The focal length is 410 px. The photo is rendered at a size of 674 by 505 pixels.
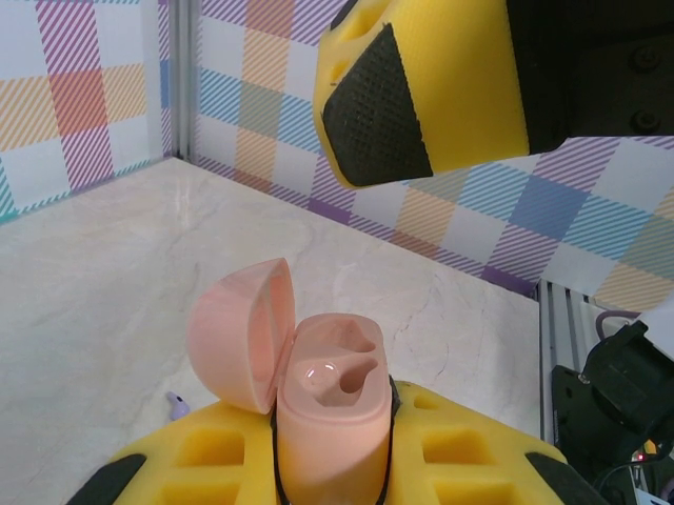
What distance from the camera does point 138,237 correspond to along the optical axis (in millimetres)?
578

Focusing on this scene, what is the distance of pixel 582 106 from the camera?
107 mm

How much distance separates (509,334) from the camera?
0.564 m

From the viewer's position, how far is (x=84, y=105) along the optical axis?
24.81 inches

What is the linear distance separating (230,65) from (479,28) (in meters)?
0.768

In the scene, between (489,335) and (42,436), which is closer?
(42,436)

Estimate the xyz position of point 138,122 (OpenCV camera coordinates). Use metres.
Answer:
(-0.349, -0.238, 0.745)

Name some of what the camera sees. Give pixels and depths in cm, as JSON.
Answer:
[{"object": "pale pink case", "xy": [330, 416], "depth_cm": 6.3}, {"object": "tiny purple earbud", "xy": [177, 401], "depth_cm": 38.0}, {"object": "tabletop", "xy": [104, 263], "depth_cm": 52.1}]

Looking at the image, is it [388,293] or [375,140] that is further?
[388,293]

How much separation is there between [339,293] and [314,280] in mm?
40

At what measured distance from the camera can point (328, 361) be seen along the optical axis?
0.079m

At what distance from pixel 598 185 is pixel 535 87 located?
0.621m

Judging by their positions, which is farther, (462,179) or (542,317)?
(462,179)

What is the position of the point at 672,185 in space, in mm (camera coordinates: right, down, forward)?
(476, -95, 571)

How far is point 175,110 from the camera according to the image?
2.647ft

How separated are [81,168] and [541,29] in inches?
28.96

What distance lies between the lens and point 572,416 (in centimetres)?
43.3

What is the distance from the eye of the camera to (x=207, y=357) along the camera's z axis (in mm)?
67
